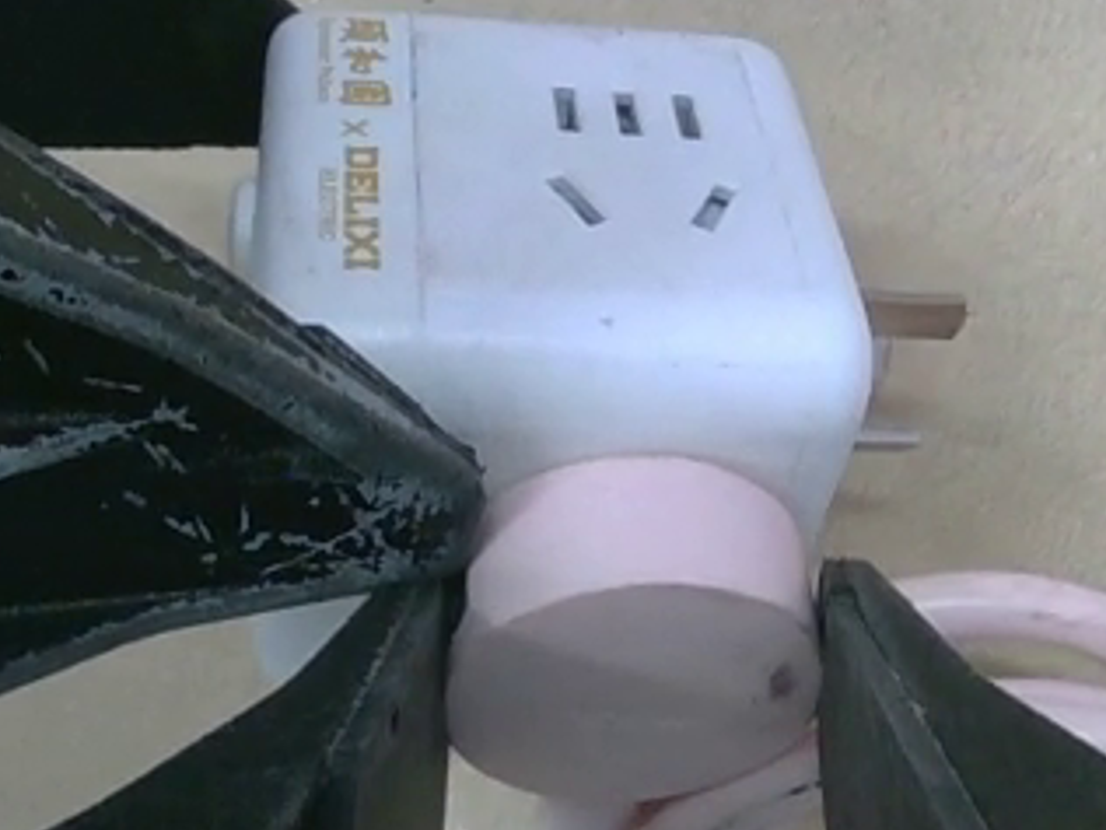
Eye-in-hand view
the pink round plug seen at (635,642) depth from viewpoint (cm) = 13.2
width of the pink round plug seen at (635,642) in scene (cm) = 3.1
